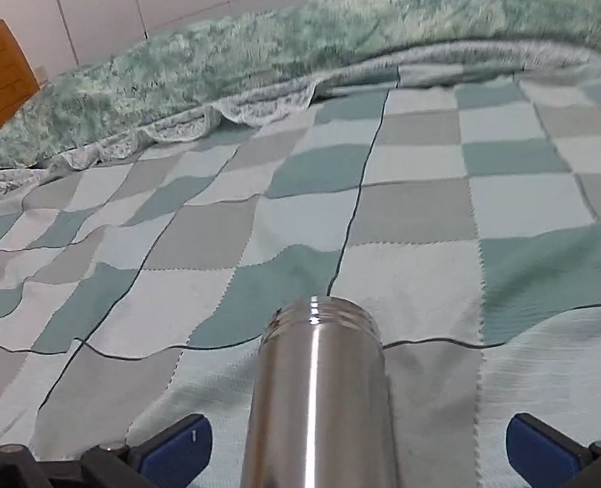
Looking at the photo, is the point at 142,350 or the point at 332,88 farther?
the point at 332,88

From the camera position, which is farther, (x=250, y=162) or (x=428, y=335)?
(x=250, y=162)

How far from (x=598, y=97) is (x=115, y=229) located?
0.655m

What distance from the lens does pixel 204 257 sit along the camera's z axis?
408 millimetres

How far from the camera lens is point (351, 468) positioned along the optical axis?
0.482 ft

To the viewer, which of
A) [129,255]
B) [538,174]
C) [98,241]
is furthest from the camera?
[98,241]

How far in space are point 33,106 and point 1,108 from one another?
0.649 meters

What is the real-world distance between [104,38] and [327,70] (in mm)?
1771

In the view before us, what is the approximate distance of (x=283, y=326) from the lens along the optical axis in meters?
0.217

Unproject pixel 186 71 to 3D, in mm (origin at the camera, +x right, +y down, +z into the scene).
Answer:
(-248, -370, 927)

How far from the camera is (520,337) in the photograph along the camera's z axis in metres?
0.226

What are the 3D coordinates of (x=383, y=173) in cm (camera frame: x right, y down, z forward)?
(8.0, -7.0, 44.8)

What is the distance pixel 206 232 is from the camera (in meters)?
0.444

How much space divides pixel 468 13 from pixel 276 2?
1337 millimetres

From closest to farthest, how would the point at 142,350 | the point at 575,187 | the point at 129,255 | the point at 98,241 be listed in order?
1. the point at 142,350
2. the point at 575,187
3. the point at 129,255
4. the point at 98,241

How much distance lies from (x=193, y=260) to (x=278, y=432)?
265 millimetres

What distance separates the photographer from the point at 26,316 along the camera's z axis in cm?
42.4

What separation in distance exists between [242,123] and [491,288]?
55.5 cm

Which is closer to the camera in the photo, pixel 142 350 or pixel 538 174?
pixel 142 350

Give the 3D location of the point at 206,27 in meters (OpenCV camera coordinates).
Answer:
(-0.230, -0.508, 0.989)

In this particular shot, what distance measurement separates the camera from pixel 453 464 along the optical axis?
0.181 m

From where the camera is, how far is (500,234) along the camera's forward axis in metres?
0.317

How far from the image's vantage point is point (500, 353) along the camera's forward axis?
221 mm
